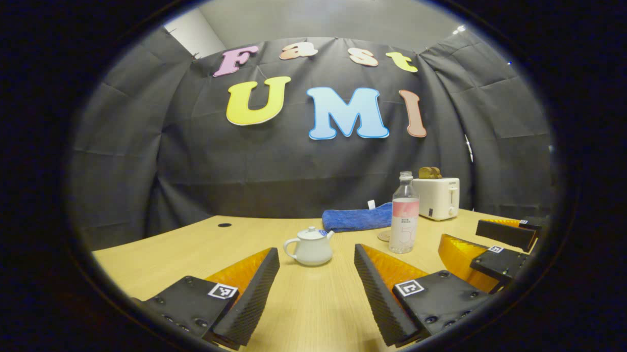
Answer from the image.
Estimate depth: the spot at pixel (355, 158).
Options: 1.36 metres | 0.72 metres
0.72 metres
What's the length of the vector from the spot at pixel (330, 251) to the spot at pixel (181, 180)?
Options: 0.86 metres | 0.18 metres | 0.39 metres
0.86 metres
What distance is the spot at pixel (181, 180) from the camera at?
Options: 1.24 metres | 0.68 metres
0.68 metres
